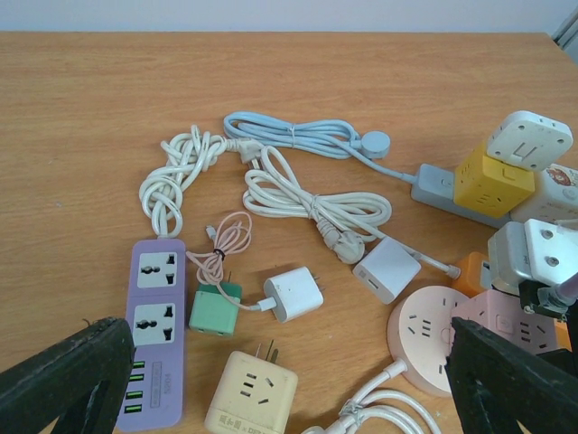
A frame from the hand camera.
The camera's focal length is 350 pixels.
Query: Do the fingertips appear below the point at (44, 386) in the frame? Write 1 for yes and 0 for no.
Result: 0.
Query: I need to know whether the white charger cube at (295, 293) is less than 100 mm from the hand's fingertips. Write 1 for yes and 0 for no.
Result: 0
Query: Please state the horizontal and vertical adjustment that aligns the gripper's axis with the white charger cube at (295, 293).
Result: Right: 0.5 cm, down: 13.9 cm.
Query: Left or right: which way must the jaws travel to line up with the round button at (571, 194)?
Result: Right.
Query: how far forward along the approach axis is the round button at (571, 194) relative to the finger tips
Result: Roughly 28.0 cm.
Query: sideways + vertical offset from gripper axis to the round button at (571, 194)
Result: Right: 30.0 cm, down: 7.3 cm.
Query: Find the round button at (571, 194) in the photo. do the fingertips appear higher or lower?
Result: Lower.
